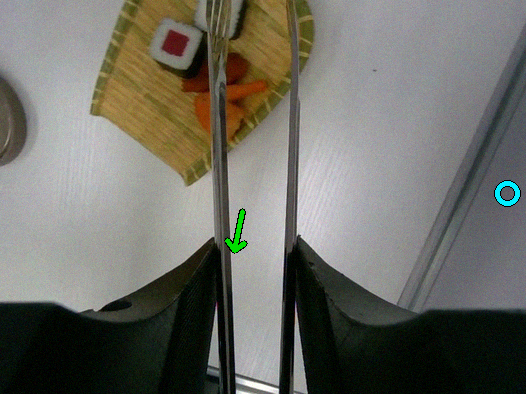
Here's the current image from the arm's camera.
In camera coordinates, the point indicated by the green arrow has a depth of 37.8 cm.
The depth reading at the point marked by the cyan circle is 33.3 cm.
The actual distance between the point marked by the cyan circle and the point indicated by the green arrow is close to 30.0 cm.
